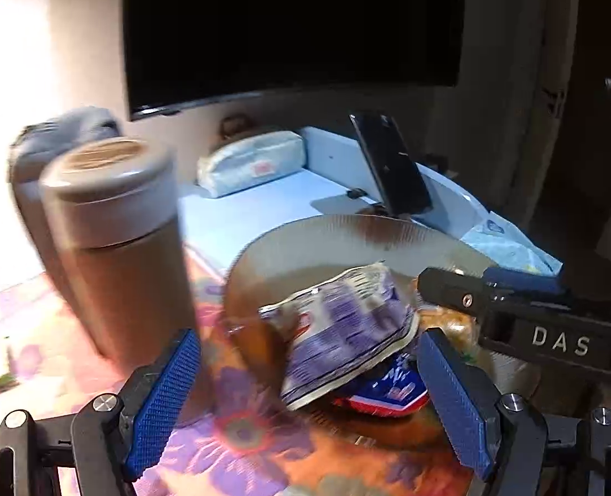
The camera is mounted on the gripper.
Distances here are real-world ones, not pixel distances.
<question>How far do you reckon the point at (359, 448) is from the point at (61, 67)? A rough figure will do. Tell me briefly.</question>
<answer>About 22 inches.</answer>
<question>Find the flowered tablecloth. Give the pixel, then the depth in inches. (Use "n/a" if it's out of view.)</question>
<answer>(258, 471), 8 inches</answer>
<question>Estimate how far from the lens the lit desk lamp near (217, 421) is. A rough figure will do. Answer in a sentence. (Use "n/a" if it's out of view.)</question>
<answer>n/a</answer>
